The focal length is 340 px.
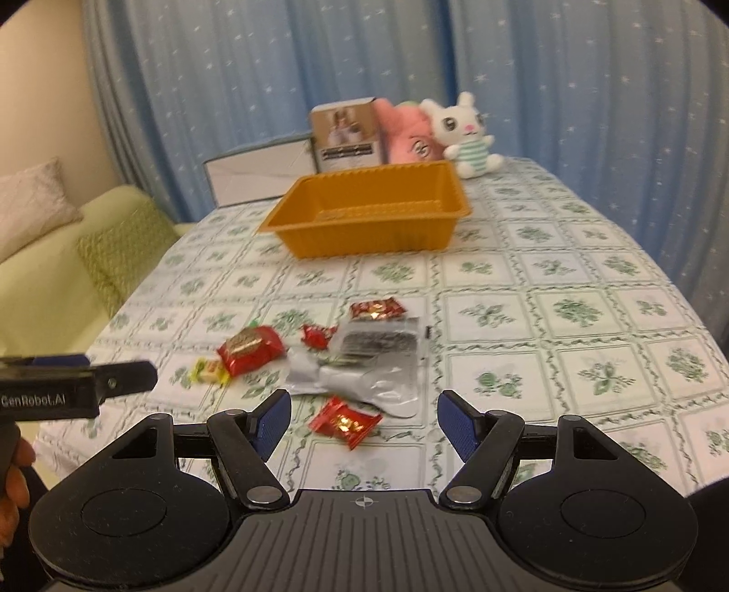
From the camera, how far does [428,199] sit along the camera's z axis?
0.546m

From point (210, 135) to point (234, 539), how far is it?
139.7 centimetres

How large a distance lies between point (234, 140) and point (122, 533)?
1292 millimetres

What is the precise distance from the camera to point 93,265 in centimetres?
102.1

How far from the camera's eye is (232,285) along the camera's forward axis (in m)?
0.449

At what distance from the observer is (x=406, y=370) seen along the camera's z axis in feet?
0.876

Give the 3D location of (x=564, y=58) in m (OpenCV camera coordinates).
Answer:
(0.512, -0.654, 0.565)

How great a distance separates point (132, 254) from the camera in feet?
3.550

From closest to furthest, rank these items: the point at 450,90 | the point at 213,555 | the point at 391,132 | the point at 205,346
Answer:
1. the point at 213,555
2. the point at 205,346
3. the point at 391,132
4. the point at 450,90

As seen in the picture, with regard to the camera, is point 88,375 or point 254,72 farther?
point 254,72

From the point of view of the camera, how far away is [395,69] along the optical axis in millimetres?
743

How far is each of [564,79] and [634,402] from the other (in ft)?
2.760

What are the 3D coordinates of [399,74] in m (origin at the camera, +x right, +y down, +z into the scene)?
(0.098, -0.645, 0.746)

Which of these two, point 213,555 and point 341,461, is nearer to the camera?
point 213,555

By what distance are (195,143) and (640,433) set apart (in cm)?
152.9

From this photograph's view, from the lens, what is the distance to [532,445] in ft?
0.261

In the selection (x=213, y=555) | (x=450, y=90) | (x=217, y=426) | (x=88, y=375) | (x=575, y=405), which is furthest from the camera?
(x=450, y=90)

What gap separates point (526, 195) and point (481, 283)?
297 millimetres

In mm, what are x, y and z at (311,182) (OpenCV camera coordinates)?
(-89, -232, 561)

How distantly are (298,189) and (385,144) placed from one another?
0.839 ft

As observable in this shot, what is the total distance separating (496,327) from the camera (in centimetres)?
30.3

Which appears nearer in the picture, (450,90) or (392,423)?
(392,423)

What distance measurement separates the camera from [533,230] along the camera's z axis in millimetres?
438
